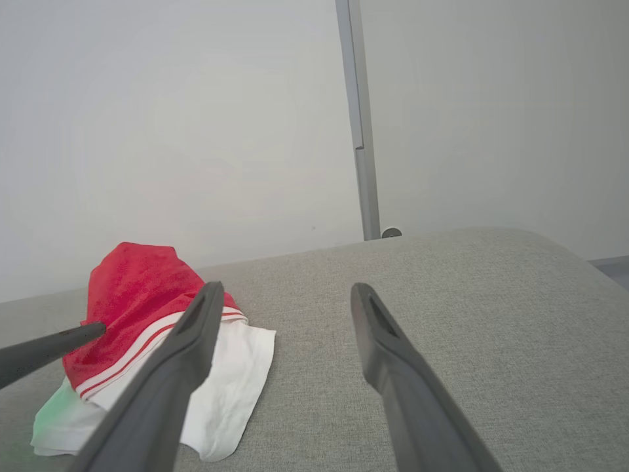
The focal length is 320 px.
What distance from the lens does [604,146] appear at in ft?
2.220

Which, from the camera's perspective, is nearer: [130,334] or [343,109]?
[130,334]

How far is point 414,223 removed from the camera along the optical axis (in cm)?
71.8

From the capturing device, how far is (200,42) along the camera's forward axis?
52.2 centimetres

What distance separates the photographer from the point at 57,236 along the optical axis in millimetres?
641

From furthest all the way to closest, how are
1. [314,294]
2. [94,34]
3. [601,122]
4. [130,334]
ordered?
[601,122], [94,34], [314,294], [130,334]

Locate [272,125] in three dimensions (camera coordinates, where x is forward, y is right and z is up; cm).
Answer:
(58.5, -7.7, 20.2)

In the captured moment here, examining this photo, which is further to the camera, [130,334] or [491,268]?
[491,268]

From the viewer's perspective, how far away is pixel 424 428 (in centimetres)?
6.4

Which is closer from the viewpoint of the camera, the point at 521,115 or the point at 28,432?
the point at 28,432

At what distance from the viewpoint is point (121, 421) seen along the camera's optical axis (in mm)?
60

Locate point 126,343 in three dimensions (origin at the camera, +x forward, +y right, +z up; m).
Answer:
(0.241, -0.148, -0.086)

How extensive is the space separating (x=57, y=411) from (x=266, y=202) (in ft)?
1.544

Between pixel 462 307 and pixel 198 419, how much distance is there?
0.842 feet

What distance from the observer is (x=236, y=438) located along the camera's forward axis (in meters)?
0.226

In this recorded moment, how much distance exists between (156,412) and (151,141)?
622mm

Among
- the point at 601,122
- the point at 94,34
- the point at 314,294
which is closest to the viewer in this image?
the point at 314,294

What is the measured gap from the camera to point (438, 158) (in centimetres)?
66.3

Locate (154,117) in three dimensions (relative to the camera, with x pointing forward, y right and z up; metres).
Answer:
(0.564, -0.294, 0.218)

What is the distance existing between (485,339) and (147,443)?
0.293m

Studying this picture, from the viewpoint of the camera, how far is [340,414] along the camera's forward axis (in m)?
0.238

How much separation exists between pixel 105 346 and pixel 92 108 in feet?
1.668

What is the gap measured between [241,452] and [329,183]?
49.6 centimetres
